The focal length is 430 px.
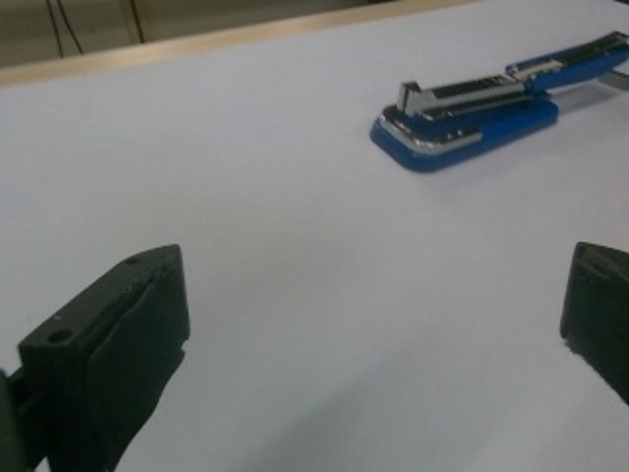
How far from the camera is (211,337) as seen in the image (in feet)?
0.560

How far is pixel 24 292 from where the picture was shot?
186 millimetres

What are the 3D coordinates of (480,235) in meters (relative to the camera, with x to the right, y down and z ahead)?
(0.084, -0.001, 0.213)

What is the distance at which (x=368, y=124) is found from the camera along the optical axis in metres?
0.289

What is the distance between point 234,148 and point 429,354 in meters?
0.170

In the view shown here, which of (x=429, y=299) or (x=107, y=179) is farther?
(x=107, y=179)

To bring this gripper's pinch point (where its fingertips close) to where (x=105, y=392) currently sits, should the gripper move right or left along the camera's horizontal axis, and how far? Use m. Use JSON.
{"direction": "left", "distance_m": 0.046}

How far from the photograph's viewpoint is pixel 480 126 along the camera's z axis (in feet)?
0.864

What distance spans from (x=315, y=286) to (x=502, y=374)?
0.272ft

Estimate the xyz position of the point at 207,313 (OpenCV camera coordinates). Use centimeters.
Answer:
(-4.4, 3.2, 17.9)

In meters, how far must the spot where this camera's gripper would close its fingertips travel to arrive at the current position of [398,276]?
0.085

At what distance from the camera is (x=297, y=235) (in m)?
0.212

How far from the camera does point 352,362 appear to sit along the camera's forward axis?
16.3 cm

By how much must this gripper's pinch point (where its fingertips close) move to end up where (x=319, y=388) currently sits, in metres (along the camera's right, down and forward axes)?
(-0.012, 0.048, 0.043)

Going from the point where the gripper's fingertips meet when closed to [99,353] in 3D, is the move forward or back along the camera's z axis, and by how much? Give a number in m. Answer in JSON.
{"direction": "back", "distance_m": 0.049}

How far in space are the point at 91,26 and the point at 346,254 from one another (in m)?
1.386

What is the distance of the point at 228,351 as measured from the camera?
0.166 m

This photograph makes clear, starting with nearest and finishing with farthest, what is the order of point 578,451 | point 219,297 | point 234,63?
point 578,451, point 219,297, point 234,63

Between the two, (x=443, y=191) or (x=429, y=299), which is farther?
(x=443, y=191)

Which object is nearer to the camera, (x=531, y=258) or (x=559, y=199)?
(x=531, y=258)

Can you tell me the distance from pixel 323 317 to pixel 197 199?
3.93 inches

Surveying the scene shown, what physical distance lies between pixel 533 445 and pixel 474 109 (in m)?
0.192

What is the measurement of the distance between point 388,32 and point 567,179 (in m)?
0.246

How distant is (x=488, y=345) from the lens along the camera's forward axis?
0.553 feet

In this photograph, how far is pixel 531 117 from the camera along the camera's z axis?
0.281m

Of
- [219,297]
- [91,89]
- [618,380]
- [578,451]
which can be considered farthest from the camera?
[91,89]

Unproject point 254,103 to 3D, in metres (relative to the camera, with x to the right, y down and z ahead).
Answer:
(-0.043, -0.095, 0.308)
